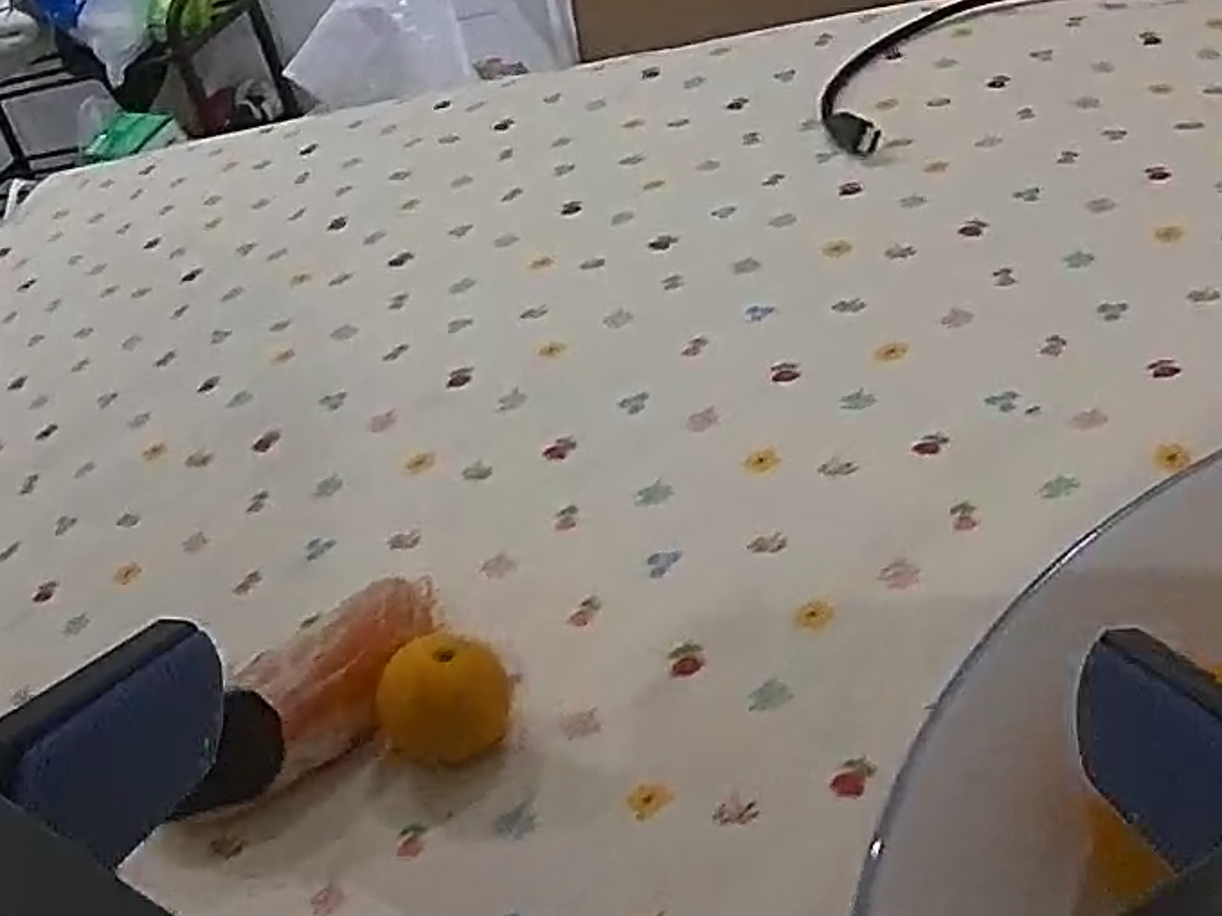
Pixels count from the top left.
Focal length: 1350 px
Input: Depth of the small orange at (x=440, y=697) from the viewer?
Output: 23.6 cm.
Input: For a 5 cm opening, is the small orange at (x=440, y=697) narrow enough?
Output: Yes.
